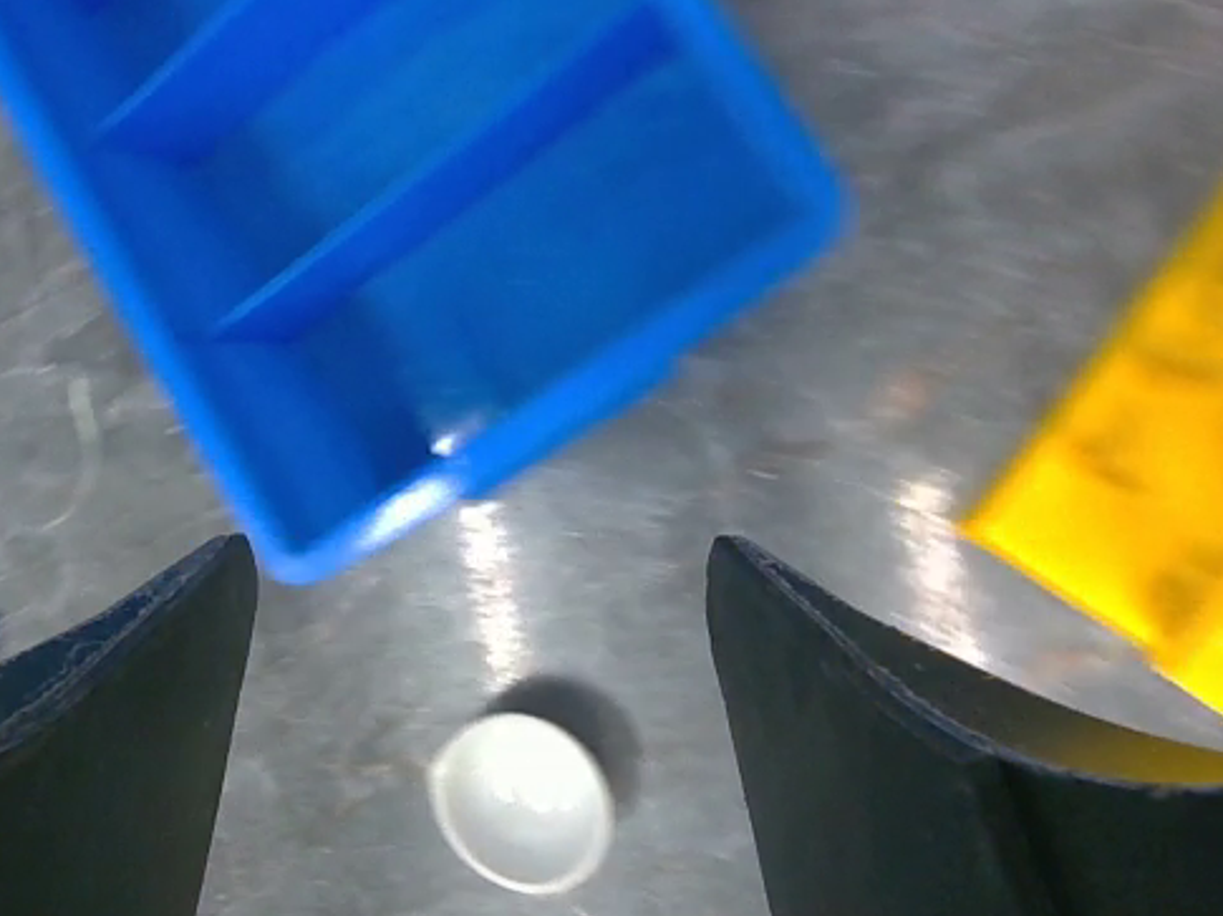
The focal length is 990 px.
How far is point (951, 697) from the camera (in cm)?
8.5
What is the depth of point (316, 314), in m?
0.371
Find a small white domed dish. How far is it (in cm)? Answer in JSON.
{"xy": [523, 798], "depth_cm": 36.1}
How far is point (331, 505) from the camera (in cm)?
33.8
